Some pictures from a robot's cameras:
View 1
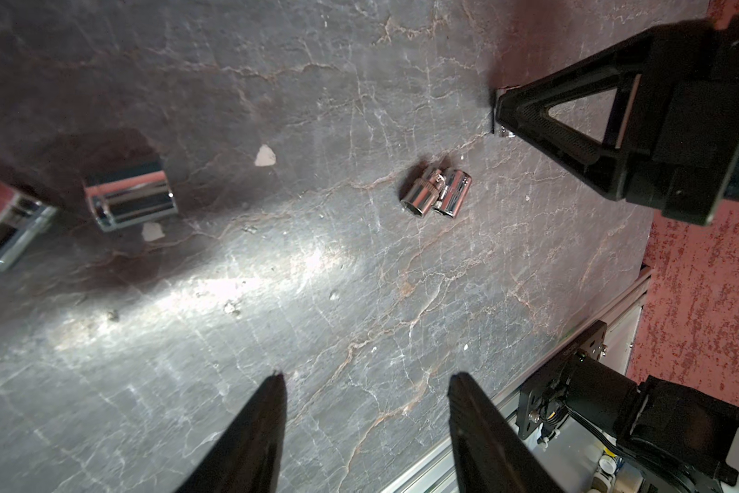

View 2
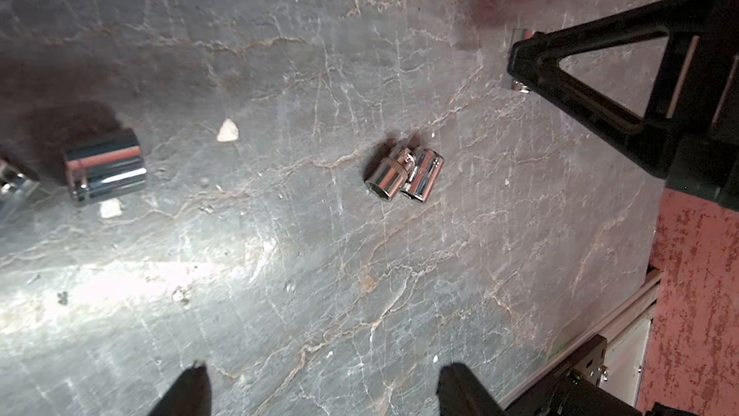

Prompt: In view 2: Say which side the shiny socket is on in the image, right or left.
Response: left

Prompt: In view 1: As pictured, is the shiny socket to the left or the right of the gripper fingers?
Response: left

